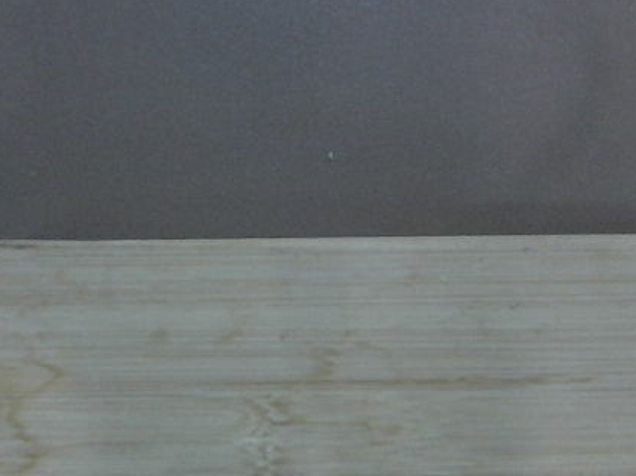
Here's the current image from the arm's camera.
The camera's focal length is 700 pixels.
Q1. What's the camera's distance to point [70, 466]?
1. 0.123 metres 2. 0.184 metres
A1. 2

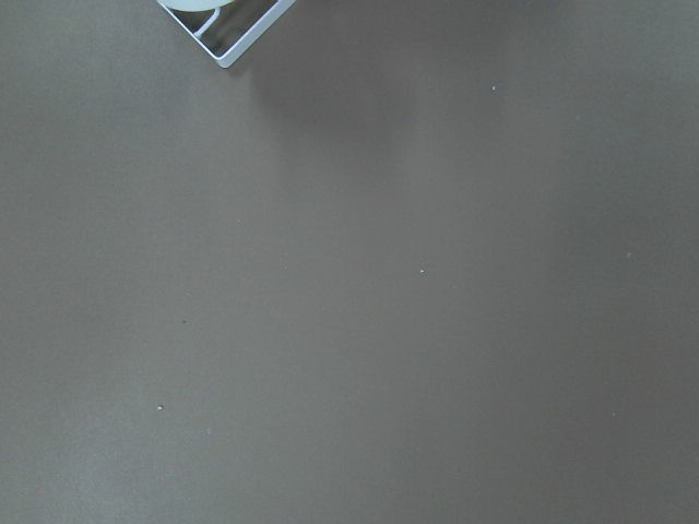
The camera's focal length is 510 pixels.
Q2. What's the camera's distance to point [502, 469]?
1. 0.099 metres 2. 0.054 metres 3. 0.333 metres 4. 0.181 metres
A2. 3

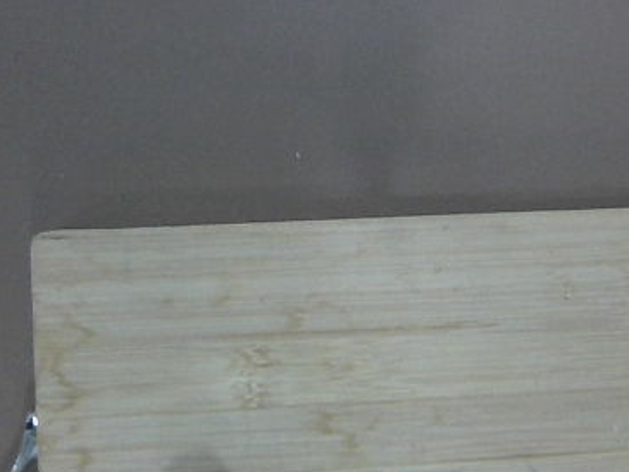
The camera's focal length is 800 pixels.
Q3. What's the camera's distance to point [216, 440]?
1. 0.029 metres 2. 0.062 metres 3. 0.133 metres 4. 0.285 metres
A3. 4

